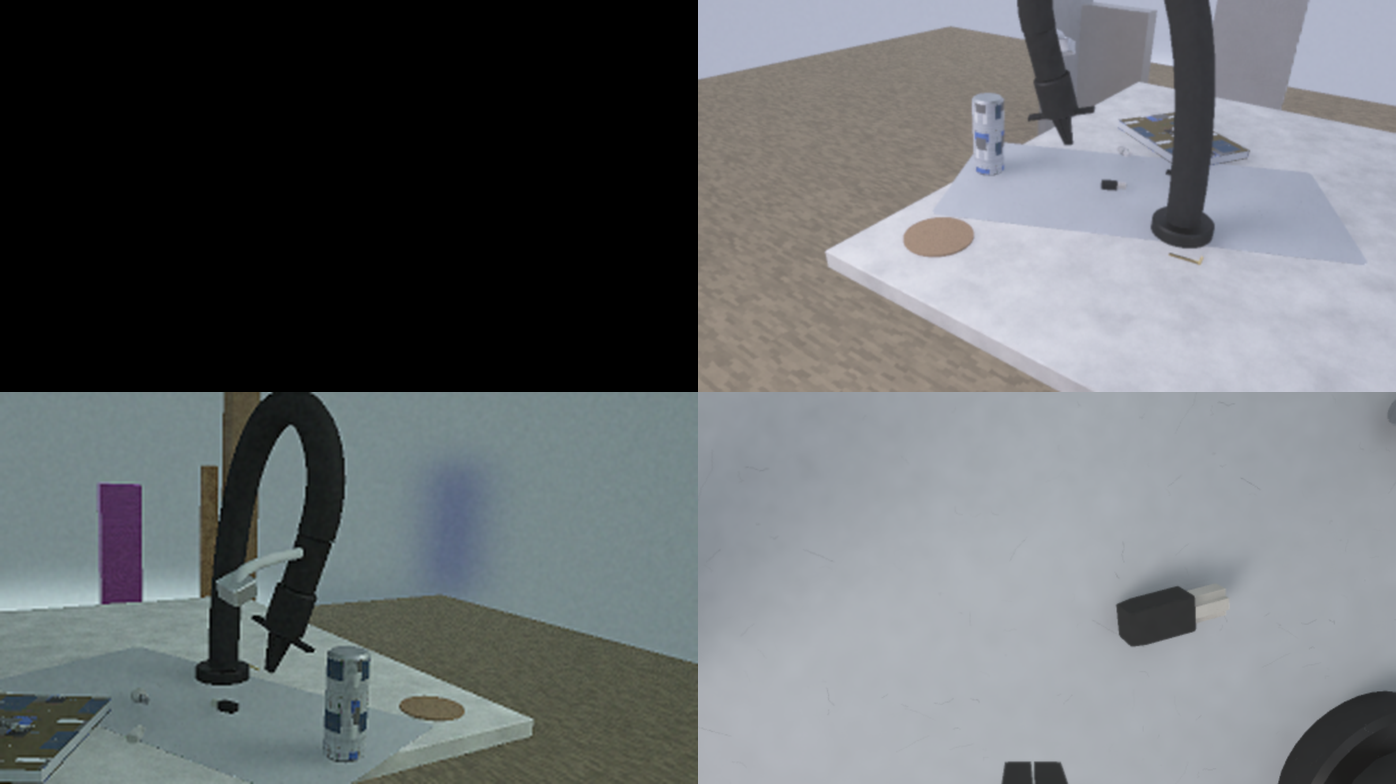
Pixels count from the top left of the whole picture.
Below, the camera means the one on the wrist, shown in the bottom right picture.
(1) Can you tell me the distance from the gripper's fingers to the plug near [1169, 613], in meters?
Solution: 0.095 m.
